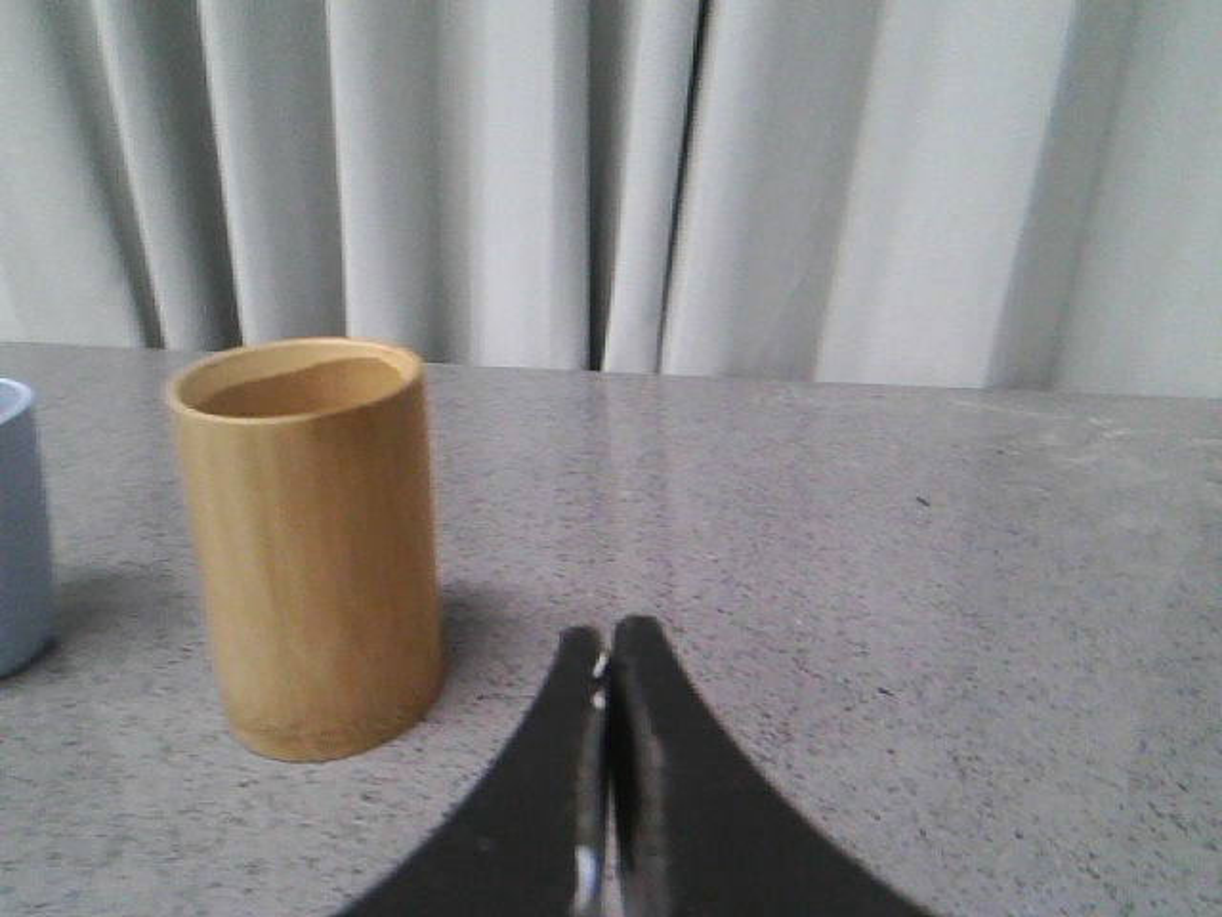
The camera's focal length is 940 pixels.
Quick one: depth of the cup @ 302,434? Approx. 0.275m.
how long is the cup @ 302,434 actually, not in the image Approx. 0.147m.
